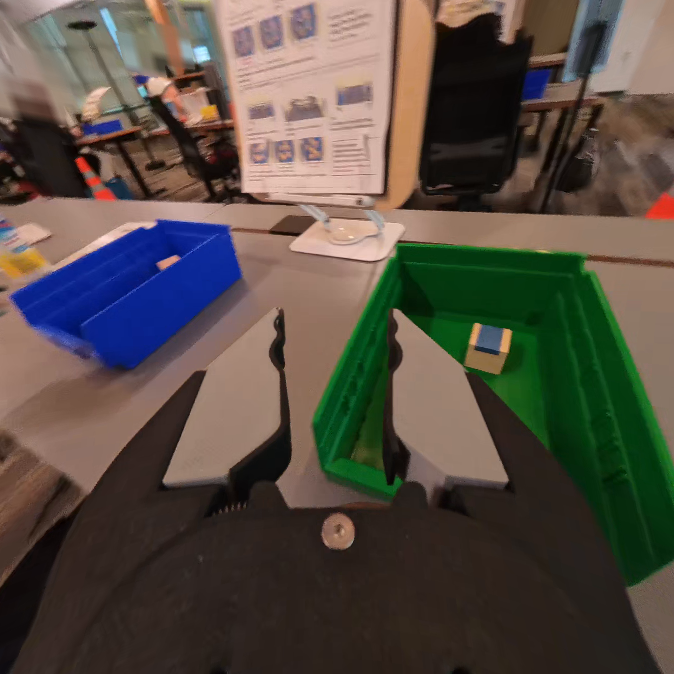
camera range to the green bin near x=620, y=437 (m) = 0.197
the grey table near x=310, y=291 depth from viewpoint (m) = 0.509
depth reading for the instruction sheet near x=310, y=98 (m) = 0.430
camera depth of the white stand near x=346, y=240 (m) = 0.608
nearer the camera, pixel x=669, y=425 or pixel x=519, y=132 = pixel x=669, y=425
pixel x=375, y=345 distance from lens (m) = 0.328
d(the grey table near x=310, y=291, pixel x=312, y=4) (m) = 0.386
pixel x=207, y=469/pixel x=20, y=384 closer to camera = pixel x=207, y=469
